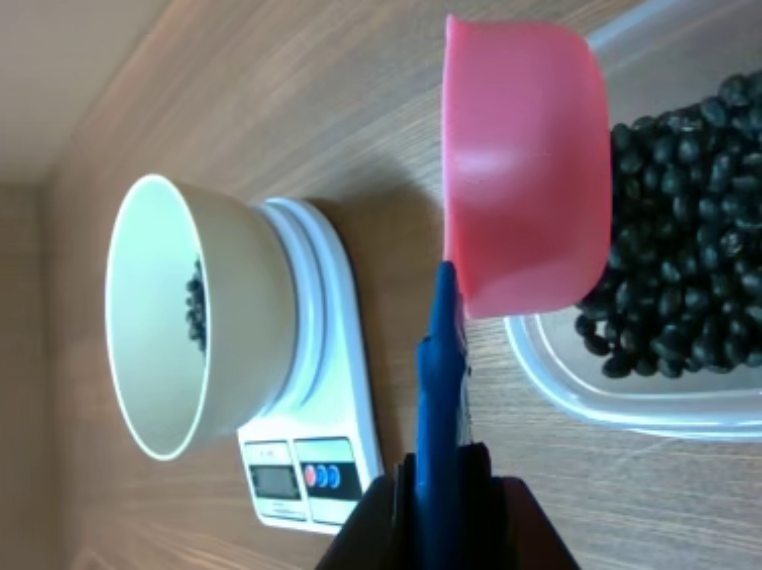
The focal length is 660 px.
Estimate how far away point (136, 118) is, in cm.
70.0
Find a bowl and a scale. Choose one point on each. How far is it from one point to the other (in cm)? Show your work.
Bowl: pixel (156, 366), depth ≈ 44.8 cm
Scale: pixel (308, 441), depth ≈ 41.3 cm
Difference in the image plane ≈ 11.9 cm
Depth difference = 44.8 - 41.3 = 3.5 cm
Distance = sqrt(difference in the image plane^2 + depth difference^2) = sqrt(11.9^2 + 3.5^2) = 12.4 cm
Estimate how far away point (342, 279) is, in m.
0.39
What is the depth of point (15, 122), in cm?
83.2
